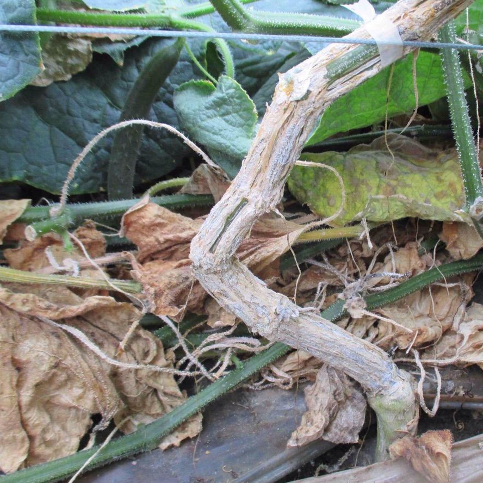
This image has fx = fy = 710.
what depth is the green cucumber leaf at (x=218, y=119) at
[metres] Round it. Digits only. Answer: 0.41
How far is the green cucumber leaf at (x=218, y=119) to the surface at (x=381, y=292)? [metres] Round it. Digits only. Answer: 0.14
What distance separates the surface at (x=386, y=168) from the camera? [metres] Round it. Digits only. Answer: 0.45
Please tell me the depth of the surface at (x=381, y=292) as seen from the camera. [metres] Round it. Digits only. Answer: 0.45
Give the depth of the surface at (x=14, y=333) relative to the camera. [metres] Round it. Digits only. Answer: 0.41
